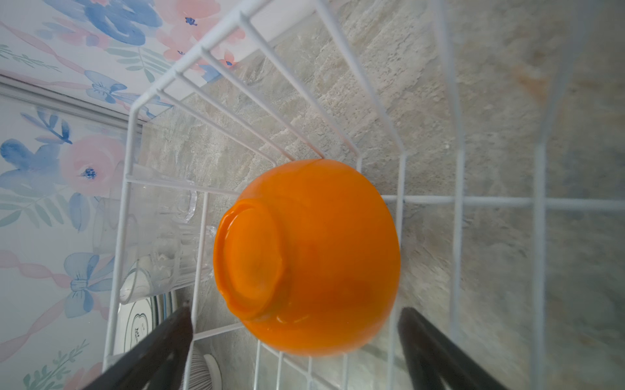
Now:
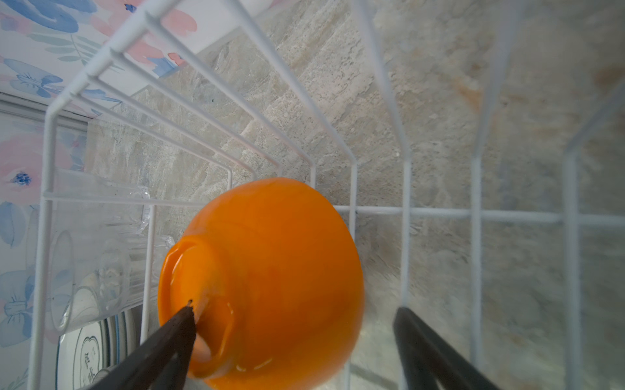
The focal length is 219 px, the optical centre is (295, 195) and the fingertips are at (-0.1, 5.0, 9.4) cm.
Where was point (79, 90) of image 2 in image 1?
[164, 86]
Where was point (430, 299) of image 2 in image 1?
[482, 294]
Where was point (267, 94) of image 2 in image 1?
[311, 92]
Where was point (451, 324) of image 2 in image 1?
[506, 321]
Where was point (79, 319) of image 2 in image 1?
[139, 292]
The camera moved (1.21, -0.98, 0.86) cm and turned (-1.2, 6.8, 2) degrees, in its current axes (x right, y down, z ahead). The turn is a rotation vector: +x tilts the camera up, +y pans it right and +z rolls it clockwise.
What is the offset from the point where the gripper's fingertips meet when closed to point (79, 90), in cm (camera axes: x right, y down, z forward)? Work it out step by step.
In image 1: (164, 86)
Lens distortion: small
Without the rotation = (164, 86) rotated by (1.2, -6.8, -2) degrees = (120, 76)
Disparity in x = 120 - 79 = 41 px
Pixels from centre = 120 - 295 = -175 px
Depth = (focal length * move right - pixels from centre * move ahead) / disparity = (219 * 1.21 - (-175) * 0.86) / 41 = (264.99 - (-150.5)) / 41 = 415.49 / 41 = 10.1 cm
Right of the camera ~ -10.0 cm
Down from the camera ~ -4.6 cm
Offset = (right, down, depth) - fingertips = (-10.0, -4.6, 10.1) - (-0.1, 5.0, 9.4) = (-9.9, -9.6, 0.7) cm
Between the fingers? no
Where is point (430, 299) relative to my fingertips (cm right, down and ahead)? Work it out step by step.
In image 1: (482, 294)
Lens distortion: small
Without the rotation = (482, 294) rotated by (1.2, -6.8, -2) degrees = (443, 275)
Disparity in y = 275 - 299 = -24 px
Pixels from centre = 275 - 195 = 80 px
Depth = (focal length * move down - pixels from centre * move ahead) / disparity = (219 * (-0.98) - 80 * 0.86) / (-24) = (-214.62 - 68.8) / (-24) = -283.42 / (-24) = 11.8 cm
Right of the camera ~ 7.3 cm
Down from the camera ~ 5.3 cm
Offset = (right, down, depth) - fingertips = (7.3, 5.3, 11.8) - (-0.1, 5.0, 9.4) = (7.4, 0.3, 2.4) cm
Between the fingers? no
